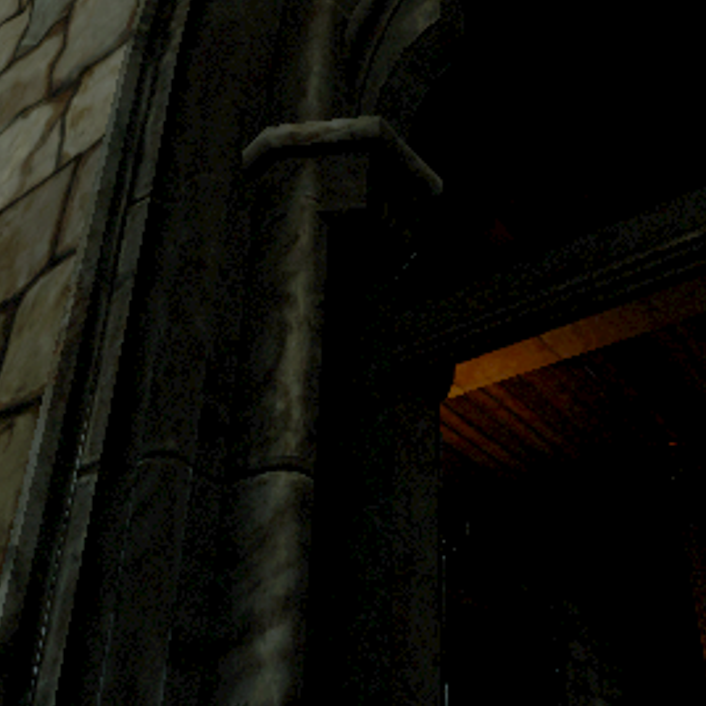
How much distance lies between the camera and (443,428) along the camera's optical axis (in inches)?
301

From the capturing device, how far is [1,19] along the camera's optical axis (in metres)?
3.11

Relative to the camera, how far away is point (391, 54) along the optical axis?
195 centimetres

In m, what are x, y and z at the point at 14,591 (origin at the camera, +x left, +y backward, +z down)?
(0.53, -1.30, 0.38)

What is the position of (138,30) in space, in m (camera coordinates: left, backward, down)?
(0.49, -2.01, -0.73)

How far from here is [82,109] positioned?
2.20m

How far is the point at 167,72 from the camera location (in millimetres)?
1931

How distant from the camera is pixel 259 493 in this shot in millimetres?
1379

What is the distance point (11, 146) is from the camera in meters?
2.43

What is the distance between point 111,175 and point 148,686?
105 centimetres

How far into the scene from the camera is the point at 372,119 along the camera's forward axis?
1.73 meters

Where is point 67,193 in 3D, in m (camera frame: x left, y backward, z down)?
(0.66, -2.02, -0.36)

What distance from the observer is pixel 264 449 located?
1.42 metres
